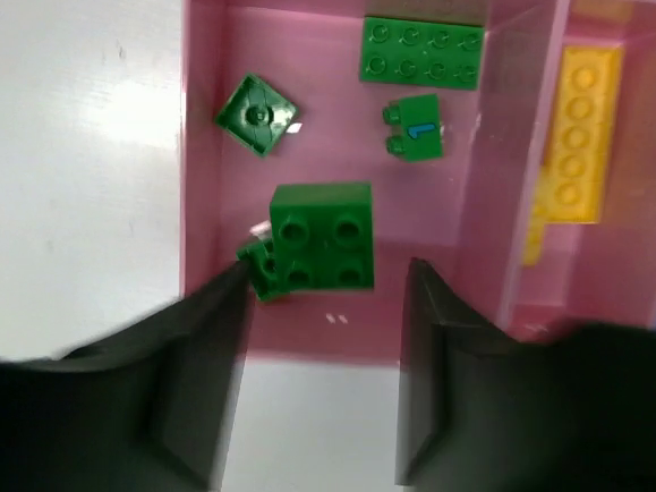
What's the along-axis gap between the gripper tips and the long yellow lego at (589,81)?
~13 centimeters.
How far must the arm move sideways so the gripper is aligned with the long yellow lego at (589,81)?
Right: 15 centimeters.
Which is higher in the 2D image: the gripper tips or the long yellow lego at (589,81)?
The long yellow lego at (589,81).
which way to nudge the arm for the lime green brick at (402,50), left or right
Right.
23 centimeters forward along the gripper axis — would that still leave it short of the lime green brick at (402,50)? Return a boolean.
False
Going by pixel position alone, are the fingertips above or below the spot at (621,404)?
Above.
